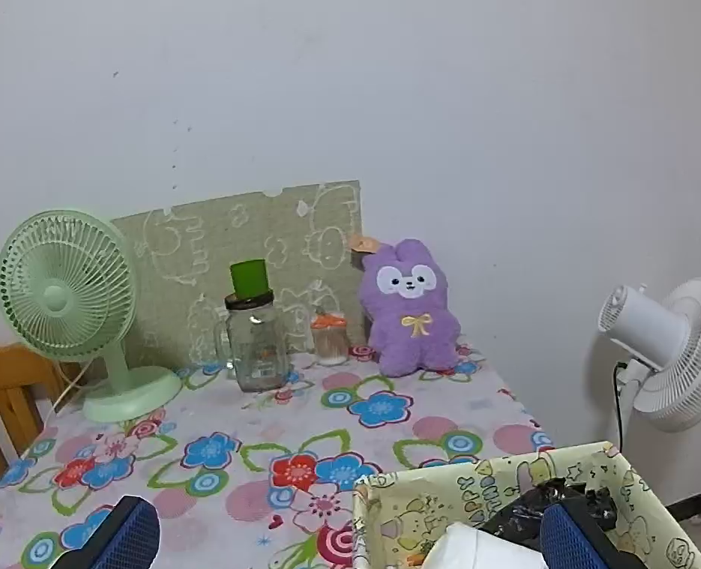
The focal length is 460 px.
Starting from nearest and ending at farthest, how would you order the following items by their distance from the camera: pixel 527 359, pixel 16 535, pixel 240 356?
1. pixel 16 535
2. pixel 240 356
3. pixel 527 359

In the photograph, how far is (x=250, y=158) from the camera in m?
0.723

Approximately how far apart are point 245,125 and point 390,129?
233 mm

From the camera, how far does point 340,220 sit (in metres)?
0.760

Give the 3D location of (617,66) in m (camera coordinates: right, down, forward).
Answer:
(0.505, -0.450, 0.720)

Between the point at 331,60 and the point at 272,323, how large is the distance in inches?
17.14

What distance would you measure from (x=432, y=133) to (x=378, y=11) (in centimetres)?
23.4

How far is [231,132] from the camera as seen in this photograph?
71.1 cm

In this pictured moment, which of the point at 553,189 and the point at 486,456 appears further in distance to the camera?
the point at 553,189

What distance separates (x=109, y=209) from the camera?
2.349 ft

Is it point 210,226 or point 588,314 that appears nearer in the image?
point 210,226

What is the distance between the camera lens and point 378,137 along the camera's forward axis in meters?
0.732

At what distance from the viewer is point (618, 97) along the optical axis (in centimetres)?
73.5

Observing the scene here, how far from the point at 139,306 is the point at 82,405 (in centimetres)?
20.1

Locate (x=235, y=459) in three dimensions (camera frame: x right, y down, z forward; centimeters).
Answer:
(-13.2, 19.6, 48.8)

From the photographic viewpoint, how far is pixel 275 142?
0.721 m

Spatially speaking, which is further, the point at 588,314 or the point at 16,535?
the point at 588,314

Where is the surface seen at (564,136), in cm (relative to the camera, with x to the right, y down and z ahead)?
(38.0, -28.4, 74.9)

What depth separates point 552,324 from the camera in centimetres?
82.5

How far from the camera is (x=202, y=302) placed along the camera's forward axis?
0.769 m

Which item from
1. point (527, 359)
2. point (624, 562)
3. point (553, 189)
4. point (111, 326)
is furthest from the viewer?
point (527, 359)

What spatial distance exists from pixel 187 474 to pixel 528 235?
26.33 inches

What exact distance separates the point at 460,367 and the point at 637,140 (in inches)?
23.14
